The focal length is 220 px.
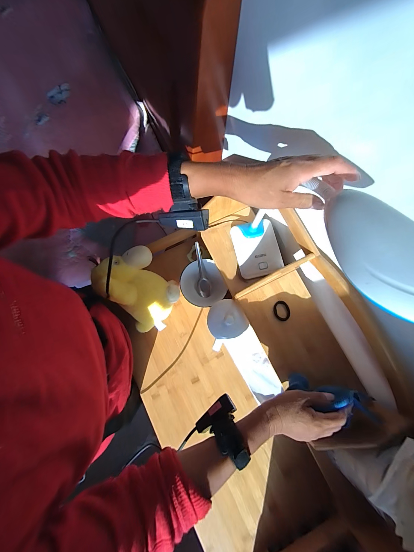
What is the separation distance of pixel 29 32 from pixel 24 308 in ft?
5.122

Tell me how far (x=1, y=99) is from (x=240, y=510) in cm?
179.4

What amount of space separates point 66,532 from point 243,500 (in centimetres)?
52.7

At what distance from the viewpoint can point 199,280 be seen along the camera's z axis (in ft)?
2.016

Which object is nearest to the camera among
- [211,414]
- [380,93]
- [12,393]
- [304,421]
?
[12,393]

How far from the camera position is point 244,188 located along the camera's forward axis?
26.8cm

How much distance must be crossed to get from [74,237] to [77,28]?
37.66 inches

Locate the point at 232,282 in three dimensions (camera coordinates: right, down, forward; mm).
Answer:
(66, 17, 569)

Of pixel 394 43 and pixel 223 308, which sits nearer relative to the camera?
pixel 394 43

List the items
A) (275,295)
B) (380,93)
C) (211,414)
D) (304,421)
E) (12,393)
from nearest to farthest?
(12,393) < (380,93) < (304,421) < (211,414) < (275,295)

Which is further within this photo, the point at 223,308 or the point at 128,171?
the point at 223,308

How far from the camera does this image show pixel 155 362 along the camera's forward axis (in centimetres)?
60.5

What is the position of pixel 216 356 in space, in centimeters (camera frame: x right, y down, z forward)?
(2.6, 21.7, 60.7)

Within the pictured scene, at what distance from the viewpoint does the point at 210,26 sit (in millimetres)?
383

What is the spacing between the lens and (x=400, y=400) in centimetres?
42.9

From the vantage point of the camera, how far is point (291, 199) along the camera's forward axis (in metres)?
0.269

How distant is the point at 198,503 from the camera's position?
0.901 ft

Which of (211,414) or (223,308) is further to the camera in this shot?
(223,308)

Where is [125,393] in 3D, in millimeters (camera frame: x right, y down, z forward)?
(-153, 221, 419)

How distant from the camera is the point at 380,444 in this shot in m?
0.386

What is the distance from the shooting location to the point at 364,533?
0.453 meters

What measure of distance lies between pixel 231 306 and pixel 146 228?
20.65 inches

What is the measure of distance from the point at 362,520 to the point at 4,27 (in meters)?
2.152
